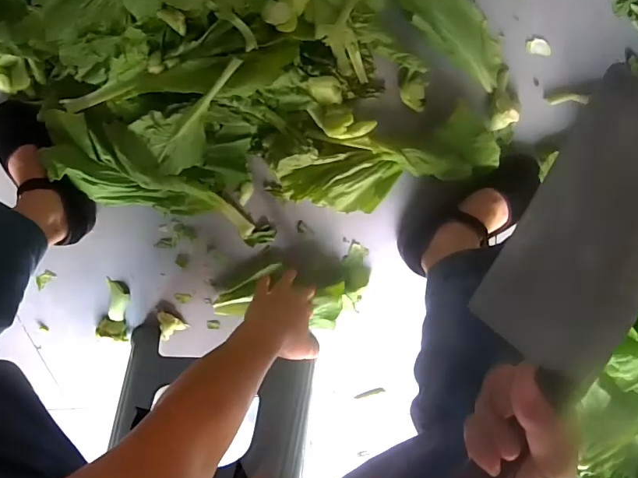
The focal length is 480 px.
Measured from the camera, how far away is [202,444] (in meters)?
0.338

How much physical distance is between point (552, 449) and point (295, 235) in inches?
18.90

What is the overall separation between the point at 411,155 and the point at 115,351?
543 millimetres

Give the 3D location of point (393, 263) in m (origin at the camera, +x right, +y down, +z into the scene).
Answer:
(0.109, 0.033, 0.689)

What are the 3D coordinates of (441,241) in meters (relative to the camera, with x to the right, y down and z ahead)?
(0.155, -0.001, 0.592)

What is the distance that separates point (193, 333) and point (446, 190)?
440 millimetres

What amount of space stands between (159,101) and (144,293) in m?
0.301

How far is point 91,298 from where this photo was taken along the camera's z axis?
68.6 centimetres

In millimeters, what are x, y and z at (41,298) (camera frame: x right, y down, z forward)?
(-458, 89, 693)

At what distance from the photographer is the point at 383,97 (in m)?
0.574

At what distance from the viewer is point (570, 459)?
0.734 feet

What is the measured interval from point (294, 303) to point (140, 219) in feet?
0.850

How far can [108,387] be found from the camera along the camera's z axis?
2.451 feet

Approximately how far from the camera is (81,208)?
58.3 cm

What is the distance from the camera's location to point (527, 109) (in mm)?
578

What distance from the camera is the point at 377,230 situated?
0.663 m

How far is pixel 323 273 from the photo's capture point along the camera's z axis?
699 millimetres
